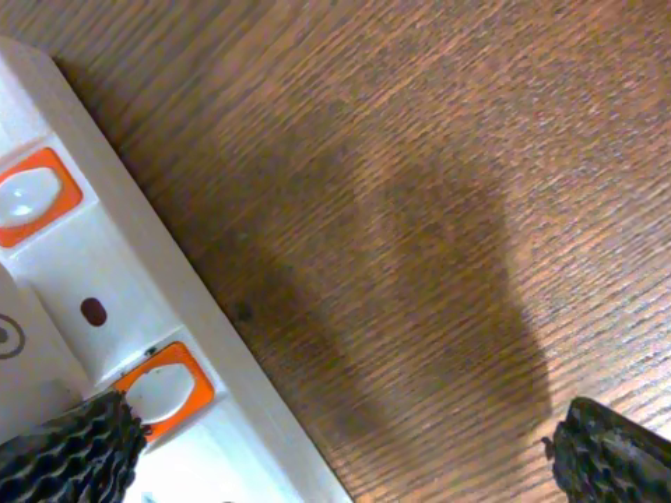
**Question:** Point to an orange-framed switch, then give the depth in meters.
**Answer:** (162, 391), 0.103 metres

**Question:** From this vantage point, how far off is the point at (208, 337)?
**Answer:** 0.109 metres

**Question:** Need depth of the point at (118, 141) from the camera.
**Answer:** 0.128 metres

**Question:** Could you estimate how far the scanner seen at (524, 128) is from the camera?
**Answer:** no scanner visible

